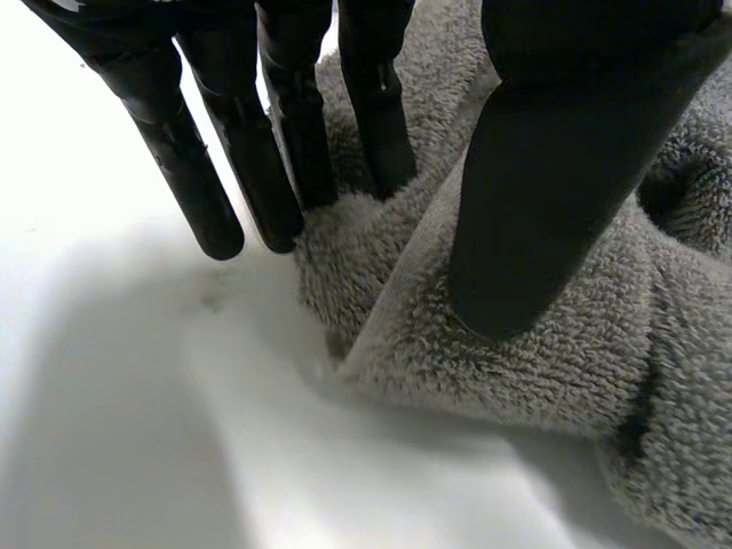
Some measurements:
range offset pixel (72, 125) behind pixel (86, 246): 3 in
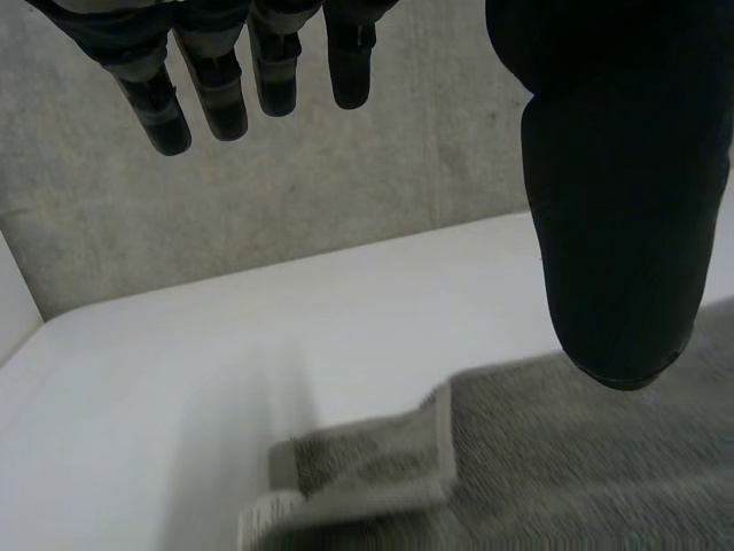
range offset pixel (131, 450) behind the pale hem near (379, 481): 2 in
